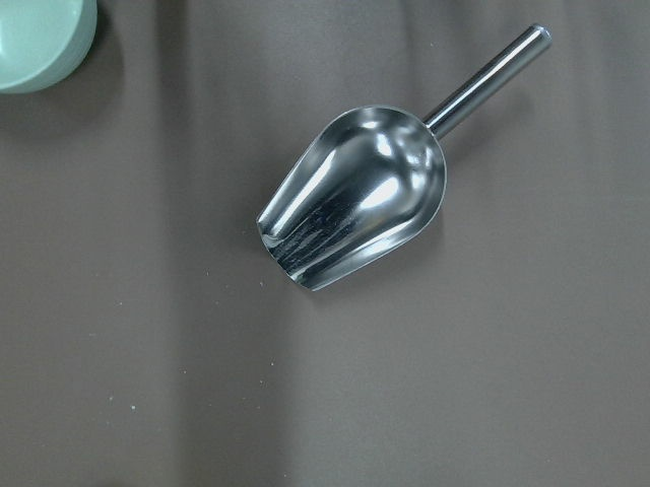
Estimate how far from the lens the spot at column 628, row 69 is. A rough figure will do. 34 centimeters
If I'm looking through this camera, how far away is the spot at column 544, row 449? A rough figure will do. 35 centimeters
Estimate how far from the lens the steel scoop located at column 355, row 198 is. A rough figure will do. 34 centimeters
please estimate depth for the spot at column 557, row 242
A rough figure will do. 35 centimeters
How far apart are the steel scoop located at column 355, row 198 and the spot at column 38, row 184 in real space, point to point? A rough figure will do. 26 centimeters
